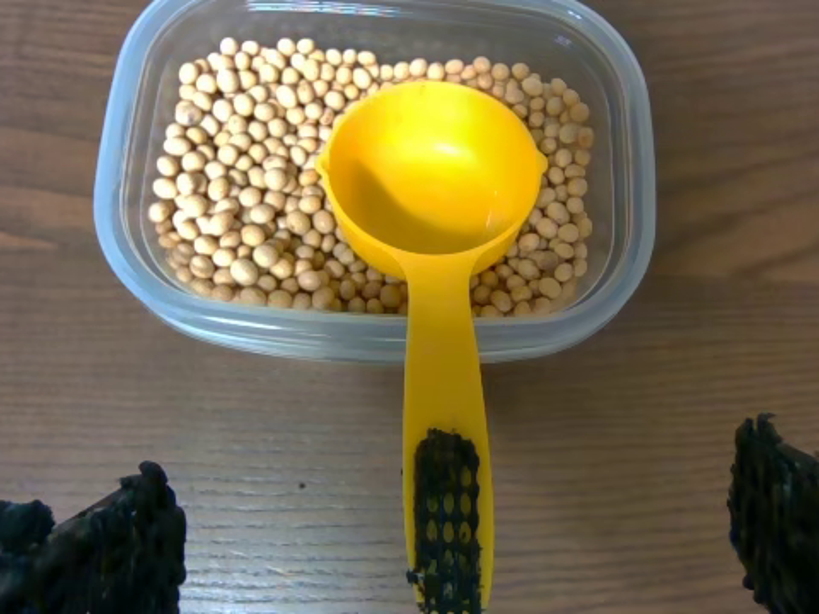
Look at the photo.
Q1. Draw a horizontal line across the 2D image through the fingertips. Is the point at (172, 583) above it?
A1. No.

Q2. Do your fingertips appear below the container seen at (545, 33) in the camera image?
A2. Yes.

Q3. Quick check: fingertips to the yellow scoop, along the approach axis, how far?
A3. Roughly 120 mm ahead of the tips.

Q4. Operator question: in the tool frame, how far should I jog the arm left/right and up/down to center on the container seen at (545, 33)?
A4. You'd move 36 mm right and 77 mm up.

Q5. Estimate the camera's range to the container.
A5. Approximately 183 mm.

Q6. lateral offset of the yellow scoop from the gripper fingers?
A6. Something like 2 mm left.

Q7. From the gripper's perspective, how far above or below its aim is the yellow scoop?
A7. The yellow scoop is 36 mm up.

